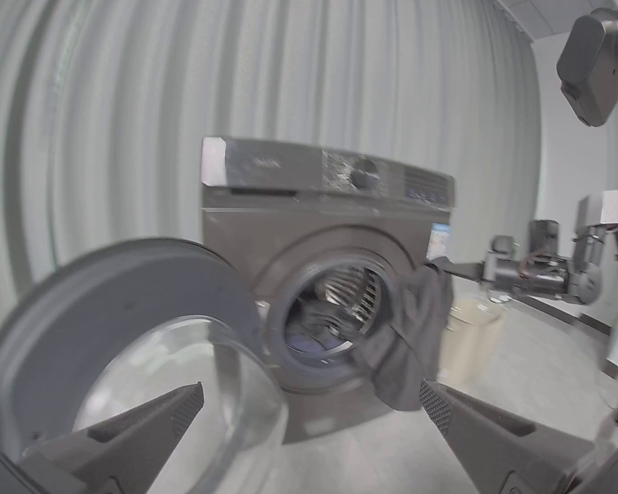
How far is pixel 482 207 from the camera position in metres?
1.41

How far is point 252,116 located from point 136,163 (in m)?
0.49

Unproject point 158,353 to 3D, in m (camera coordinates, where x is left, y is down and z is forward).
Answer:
(0.150, 0.102, 0.188)

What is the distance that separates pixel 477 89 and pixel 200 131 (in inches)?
65.31

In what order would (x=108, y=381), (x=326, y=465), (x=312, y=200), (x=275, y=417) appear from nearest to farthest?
1. (x=108, y=381)
2. (x=275, y=417)
3. (x=312, y=200)
4. (x=326, y=465)

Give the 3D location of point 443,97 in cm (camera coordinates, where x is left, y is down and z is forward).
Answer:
(-76.5, -87.0, 109.5)

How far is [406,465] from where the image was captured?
49.5 centimetres

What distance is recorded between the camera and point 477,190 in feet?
4.44

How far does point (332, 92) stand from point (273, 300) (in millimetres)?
942

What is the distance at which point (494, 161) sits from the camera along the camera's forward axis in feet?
4.42

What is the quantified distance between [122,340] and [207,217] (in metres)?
0.26

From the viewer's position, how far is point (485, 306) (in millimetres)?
993

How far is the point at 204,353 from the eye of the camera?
0.836 ft

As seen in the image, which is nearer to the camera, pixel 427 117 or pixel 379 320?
pixel 379 320

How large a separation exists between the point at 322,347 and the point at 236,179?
1.625ft

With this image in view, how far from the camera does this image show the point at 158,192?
805mm

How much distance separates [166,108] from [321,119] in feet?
2.06

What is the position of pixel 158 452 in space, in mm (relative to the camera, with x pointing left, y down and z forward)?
(53, 70, 52)

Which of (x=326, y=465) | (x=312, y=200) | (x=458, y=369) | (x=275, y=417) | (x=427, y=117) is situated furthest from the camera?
(x=427, y=117)

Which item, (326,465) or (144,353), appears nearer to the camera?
(144,353)

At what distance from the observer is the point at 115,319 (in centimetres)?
14.3

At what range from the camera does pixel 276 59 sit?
81.4 cm
